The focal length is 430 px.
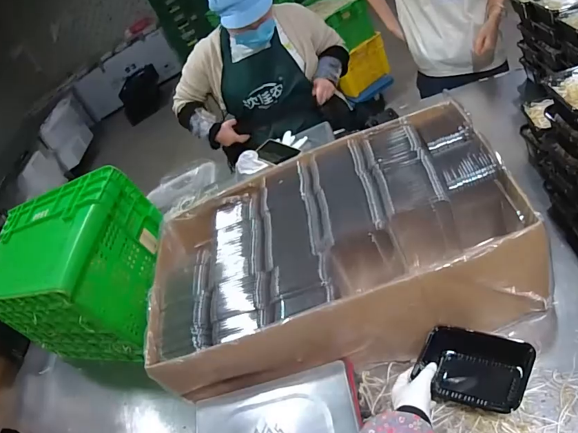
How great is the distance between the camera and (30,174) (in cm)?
358.7

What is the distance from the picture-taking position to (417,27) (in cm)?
122.0

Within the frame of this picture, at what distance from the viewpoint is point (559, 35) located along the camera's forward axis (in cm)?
81.7

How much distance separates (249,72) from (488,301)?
3.200 ft

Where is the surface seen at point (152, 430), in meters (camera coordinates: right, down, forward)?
(-0.331, 0.479, 0.848)

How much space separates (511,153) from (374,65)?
83.06 inches

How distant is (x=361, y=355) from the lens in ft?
2.351

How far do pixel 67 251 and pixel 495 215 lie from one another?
85.3cm

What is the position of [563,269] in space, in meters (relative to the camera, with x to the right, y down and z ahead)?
(0.532, 0.104, 0.699)

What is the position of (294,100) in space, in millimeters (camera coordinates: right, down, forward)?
(10, -363, 1296)

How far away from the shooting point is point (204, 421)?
2.246 ft

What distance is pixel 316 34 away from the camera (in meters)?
1.318

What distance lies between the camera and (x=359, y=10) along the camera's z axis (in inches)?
96.13

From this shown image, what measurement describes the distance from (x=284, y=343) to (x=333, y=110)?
0.893 m

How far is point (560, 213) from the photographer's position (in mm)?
726

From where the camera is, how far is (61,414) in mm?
1008

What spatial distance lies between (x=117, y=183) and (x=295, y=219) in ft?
1.352
